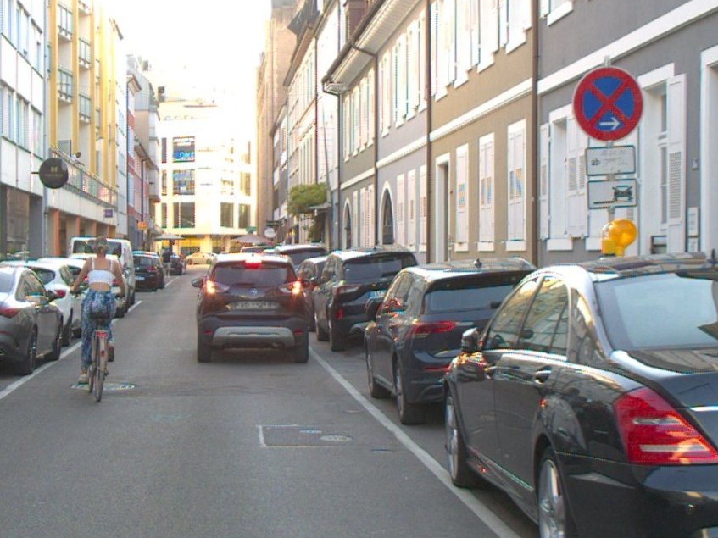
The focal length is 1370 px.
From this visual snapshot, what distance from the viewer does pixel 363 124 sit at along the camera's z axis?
49949 millimetres

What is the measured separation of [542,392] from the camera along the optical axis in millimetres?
6845

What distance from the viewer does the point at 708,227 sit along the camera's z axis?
15742 mm

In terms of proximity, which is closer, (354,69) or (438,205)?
(438,205)

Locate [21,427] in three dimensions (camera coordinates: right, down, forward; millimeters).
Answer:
(-3180, 1427, 12707)

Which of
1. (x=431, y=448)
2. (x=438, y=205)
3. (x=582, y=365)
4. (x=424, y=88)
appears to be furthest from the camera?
(x=424, y=88)

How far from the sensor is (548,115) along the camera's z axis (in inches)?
898

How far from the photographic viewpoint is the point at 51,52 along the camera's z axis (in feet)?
176

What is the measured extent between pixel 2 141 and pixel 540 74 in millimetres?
20365

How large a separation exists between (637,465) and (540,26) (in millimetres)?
18383

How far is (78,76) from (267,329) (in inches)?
1771

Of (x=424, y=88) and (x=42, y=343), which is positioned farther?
(x=424, y=88)

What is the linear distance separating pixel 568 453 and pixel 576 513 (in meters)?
0.44

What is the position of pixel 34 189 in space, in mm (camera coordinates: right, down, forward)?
(-10955, -2573, 45557)

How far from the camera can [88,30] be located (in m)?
72.1

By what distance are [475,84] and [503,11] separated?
10.5ft

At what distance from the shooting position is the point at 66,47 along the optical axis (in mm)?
62527

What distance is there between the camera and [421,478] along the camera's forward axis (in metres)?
9.96

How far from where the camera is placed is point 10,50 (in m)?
39.9

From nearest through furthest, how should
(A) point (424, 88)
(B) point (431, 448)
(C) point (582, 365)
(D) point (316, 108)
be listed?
1. (C) point (582, 365)
2. (B) point (431, 448)
3. (A) point (424, 88)
4. (D) point (316, 108)

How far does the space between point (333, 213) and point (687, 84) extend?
4509 cm

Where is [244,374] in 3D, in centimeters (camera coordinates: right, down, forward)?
(-155, 137, 1852)

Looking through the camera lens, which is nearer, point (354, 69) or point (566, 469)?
point (566, 469)
